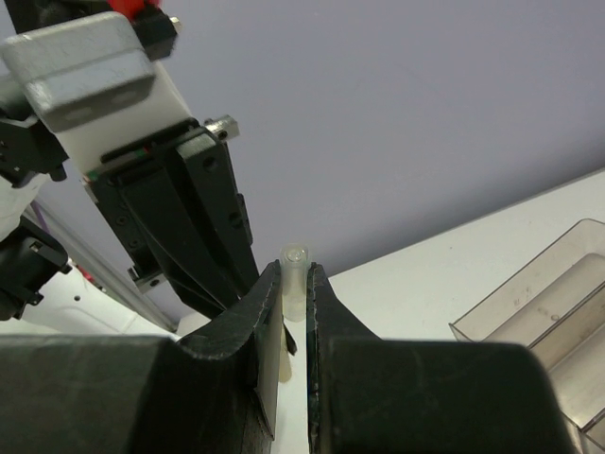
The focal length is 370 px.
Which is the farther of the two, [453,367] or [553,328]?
[553,328]

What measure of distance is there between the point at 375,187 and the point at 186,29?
0.39m

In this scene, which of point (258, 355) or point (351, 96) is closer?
point (258, 355)

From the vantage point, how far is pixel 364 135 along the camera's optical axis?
614 millimetres

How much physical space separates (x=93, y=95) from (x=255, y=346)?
0.11 m

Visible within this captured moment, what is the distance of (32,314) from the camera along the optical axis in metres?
0.42

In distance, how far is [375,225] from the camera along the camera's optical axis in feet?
2.33

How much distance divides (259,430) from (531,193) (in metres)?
0.73

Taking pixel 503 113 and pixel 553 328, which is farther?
pixel 503 113

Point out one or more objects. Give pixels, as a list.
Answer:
- clear cap [295, 261]

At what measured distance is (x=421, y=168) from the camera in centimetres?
64.4

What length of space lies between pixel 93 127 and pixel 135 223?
1.90 inches

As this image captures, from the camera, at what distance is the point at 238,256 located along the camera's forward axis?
19.3 centimetres

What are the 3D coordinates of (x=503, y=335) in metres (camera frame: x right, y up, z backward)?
(0.243, -0.138, -0.463)

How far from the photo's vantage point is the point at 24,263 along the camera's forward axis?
15.98 inches

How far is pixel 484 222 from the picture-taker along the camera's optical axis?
0.63 meters

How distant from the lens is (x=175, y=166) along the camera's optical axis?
17.5 cm

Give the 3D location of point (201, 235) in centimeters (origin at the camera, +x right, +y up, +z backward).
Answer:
(-5.4, -0.5, -18.6)
